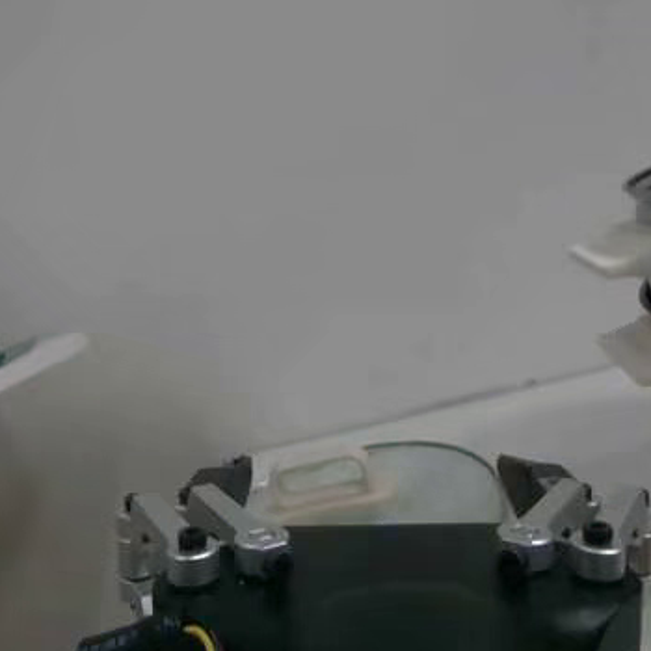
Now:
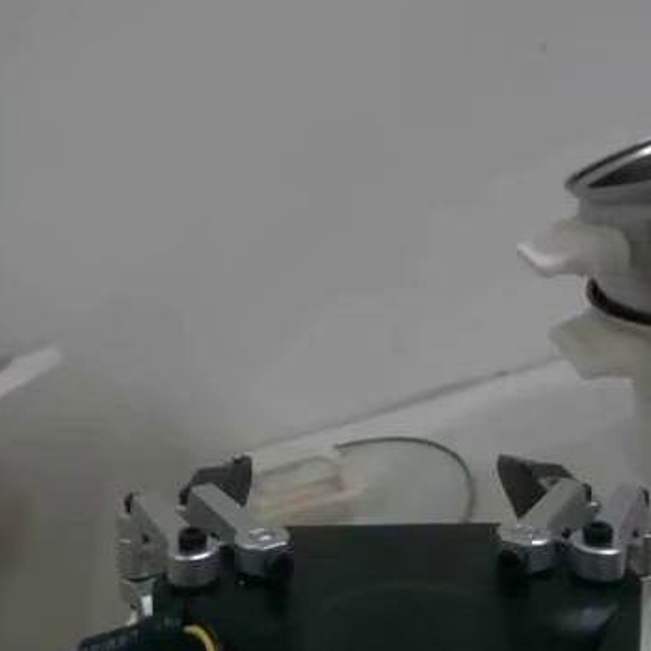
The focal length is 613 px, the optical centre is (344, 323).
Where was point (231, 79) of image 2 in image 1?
[272, 68]
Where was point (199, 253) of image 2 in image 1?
[230, 244]
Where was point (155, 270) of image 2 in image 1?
[184, 259]
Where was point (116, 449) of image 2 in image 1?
[135, 437]
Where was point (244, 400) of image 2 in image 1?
[267, 395]
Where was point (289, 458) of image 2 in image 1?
[312, 458]
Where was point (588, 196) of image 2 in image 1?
[649, 197]
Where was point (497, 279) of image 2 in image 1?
[532, 284]
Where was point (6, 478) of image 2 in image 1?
[23, 462]
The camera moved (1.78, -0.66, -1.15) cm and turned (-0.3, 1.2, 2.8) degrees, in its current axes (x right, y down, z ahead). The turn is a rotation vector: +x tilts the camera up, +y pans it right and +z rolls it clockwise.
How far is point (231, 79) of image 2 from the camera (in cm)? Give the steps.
Match in image 1: (272, 68)
Lens distortion: small
Without the rotation = (272, 68) rotated by (0.3, -1.2, -2.8) degrees = (246, 68)
Parallax in x = 246 - 231 = 15 px
Pixels from centre = 246 - 344 = -98 px
Depth = (focal length × move right - pixels from centre × move ahead) / parallax = (613 × 1.78 - (-98) × (-1.15)) / 15 = (1091.14 - 112.7) / 15 = 978.44 / 15 = 65.2 cm
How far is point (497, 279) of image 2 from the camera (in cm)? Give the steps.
Match in image 1: (532, 284)
Lens distortion: small
Without the rotation = (532, 284) rotated by (0.3, -1.2, -2.8) degrees = (516, 272)
Parallax in x = 516 - 497 = 19 px
Pixels from centre = 516 - 344 = 172 px
Depth = (focal length × move right - pixels from centre × move ahead) / parallax = (613 × 1.78 - 172 × (-1.15)) / 19 = (1091.14 - (-197.8)) / 19 = 1288.94 / 19 = 67.8 cm
